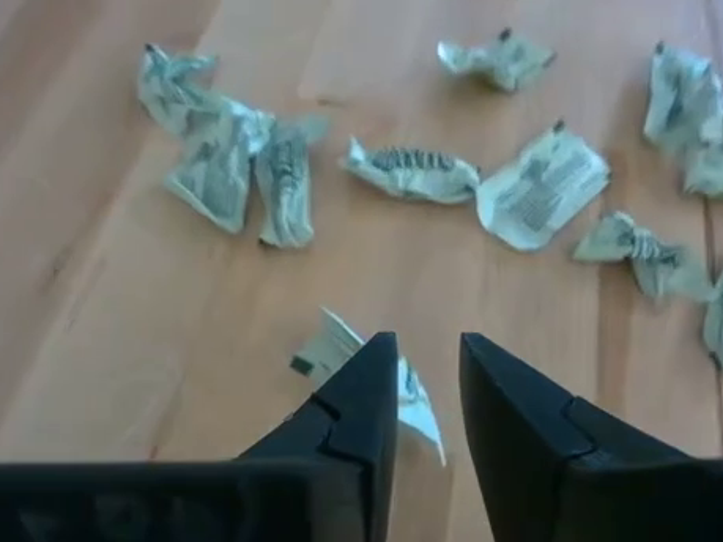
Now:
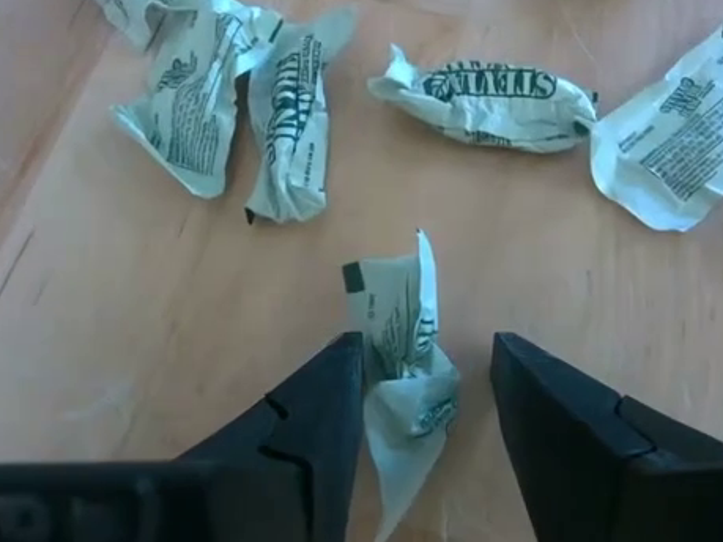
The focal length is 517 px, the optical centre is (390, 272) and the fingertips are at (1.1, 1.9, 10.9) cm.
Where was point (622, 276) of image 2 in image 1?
[502, 279]
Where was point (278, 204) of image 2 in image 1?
[281, 235]
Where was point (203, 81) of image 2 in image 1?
[227, 158]
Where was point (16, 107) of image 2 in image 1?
[88, 173]
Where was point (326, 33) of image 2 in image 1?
[309, 130]
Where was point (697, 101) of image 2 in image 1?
[540, 173]
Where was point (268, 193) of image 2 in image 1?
[274, 228]
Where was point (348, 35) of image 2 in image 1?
[323, 131]
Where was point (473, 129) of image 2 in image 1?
[403, 189]
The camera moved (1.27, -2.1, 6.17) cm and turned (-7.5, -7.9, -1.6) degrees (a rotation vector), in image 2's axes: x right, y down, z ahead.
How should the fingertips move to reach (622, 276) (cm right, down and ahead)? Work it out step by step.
Same point in image 1: (502, 279)
Lens distortion: small
Corrected for the turn = (502, 279) rotated by (7.5, 7.9, 1.6) degrees = (581, 214)
Disparity in y = 214 − 276 = -62 px
Pixels from centre = 214 − 272 = -58 px
Depth = (focal length × move down − pixels from centre × move ahead) / disparity = (517 × (-2.1) − (-58) × 6.17) / (-62) = (-1085.7 − (-357.86)) / (-62) = -727.84 / (-62) = 11.7 cm
Right of the camera = (x − centre x) × depth / focal length = (622 − 390) × 11.7 / 517 = 5.3 cm
Down from the camera = (y − centre y) × depth / focal length = (276 − 272) × 11.7 / 517 = 0.1 cm
Offset = (right, down, depth) − fingertips = (5.3, 0.1, 11.7) − (1.1, 1.9, 10.9) = (4.2, -1.8, 0.8) cm
Between the fingers? maybe
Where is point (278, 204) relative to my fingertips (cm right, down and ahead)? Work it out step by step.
Same point in image 1: (281, 235)
Lens distortion: small
Corrected for the turn = (281, 235) rotated by (7.5, 7.9, 1.6) degrees = (355, 165)
Disparity in x = 355 − 278 = 77 px
Pixels from centre = 355 − 390 = -35 px
Depth = (focal length × move right − pixels from centre × move ahead) / disparity = (517 × 1.27 − (-35) × 6.17) / 77 = (656.59 − (-215.95)) / 77 = 872.54 / 77 = 11.3 cm
Right of the camera = (x − centre x) × depth / focal length = (278 − 390) × 11.3 / 517 = -2.4 cm
Down from the camera = (y − centre y) × depth / focal length = (204 − 272) × 11.3 / 517 = -1.5 cm
Offset = (right, down, depth) − fingertips = (-2.4, -1.5, 11.3) − (1.1, 1.9, 10.9) = (-3.5, -3.4, 0.4) cm
Between the fingers? no
